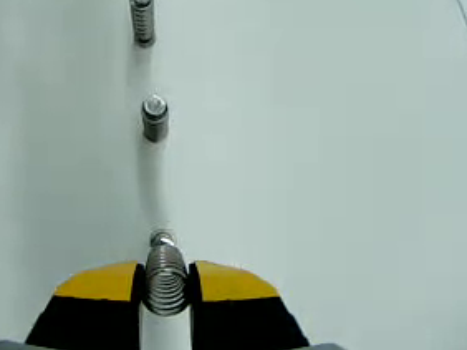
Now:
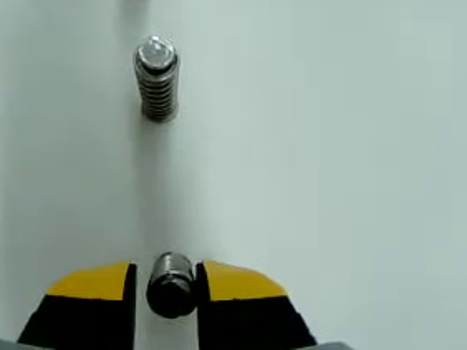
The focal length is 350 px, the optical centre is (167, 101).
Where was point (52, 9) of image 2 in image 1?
[77, 57]
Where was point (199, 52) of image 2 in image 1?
[185, 94]
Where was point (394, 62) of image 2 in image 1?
[336, 100]
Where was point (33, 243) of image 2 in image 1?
[67, 227]
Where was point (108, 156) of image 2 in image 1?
[120, 167]
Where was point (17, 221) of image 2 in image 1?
[55, 212]
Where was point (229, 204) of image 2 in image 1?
[202, 202]
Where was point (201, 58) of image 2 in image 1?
[186, 99]
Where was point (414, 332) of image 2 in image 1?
[347, 307]
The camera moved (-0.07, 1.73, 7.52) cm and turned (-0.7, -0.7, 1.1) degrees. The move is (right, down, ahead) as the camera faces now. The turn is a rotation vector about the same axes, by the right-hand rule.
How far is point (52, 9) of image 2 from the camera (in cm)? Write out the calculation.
Match in image 1: (77, 57)
Lens distortion: too large to triangulate
Estimated depth ≈ 19.0 cm
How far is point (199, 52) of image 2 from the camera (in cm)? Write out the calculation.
Match in image 1: (185, 94)
Lens distortion: small
Without the rotation = (185, 94) rotated by (0.7, 0.7, -1.1) degrees = (189, 89)
Disparity in y = 89 - 52 = 37 px
Pixels from centre = 89 - 101 = -12 px
Depth = (focal length * move down - pixels from centre * move ahead) / disparity = (350 * 1.73 - (-12) * 7.52) / 37 = (605.5 - (-90.24)) / 37 = 695.74 / 37 = 18.8 cm
